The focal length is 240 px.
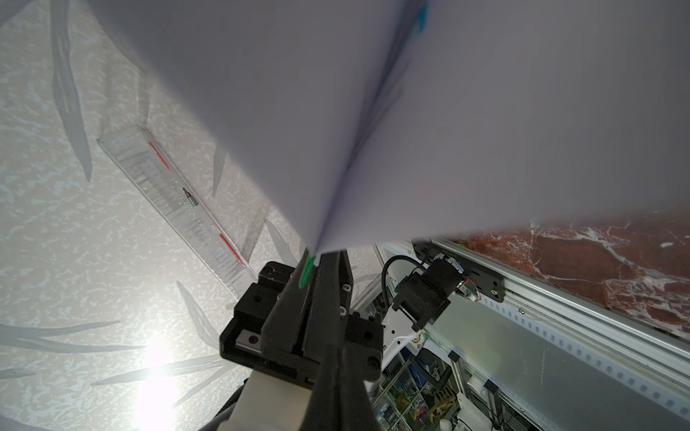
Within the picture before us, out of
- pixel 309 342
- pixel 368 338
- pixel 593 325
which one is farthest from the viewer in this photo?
pixel 593 325

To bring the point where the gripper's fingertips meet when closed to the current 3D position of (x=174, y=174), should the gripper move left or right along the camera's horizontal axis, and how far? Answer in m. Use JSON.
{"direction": "left", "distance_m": 0.324}

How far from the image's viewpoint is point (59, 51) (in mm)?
367

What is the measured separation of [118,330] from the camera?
1.679ft

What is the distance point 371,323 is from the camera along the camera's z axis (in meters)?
0.190

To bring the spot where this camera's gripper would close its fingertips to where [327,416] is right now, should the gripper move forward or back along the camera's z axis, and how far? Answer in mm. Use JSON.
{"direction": "back", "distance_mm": 34}

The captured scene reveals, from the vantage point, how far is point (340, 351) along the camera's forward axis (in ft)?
0.292

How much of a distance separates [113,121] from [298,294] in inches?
19.75

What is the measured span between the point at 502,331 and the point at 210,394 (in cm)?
75.8

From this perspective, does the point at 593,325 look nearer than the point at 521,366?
Yes

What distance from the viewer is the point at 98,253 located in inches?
18.04

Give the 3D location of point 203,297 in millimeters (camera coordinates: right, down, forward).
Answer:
(-323, 183, 588)

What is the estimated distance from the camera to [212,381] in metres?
0.666

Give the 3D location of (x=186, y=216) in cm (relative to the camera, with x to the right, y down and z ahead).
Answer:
(-31.8, -0.2, 51.4)

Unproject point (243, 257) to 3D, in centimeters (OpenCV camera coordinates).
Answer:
(-23.7, 9.6, 61.4)

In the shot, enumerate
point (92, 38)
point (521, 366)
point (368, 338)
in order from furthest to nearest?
point (521, 366) > point (92, 38) > point (368, 338)

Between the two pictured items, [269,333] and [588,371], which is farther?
[588,371]

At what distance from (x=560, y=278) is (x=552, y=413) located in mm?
442

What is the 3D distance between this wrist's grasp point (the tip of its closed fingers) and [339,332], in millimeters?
44

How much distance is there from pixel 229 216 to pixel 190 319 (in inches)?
9.99

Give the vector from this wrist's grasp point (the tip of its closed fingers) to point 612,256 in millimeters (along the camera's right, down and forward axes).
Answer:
(302, -10, 171)

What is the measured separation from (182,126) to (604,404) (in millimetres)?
878

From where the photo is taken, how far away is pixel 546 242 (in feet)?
1.043

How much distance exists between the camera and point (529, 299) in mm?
404

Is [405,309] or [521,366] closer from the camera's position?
[405,309]

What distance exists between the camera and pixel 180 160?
487mm

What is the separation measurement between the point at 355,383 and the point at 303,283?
7.0 centimetres
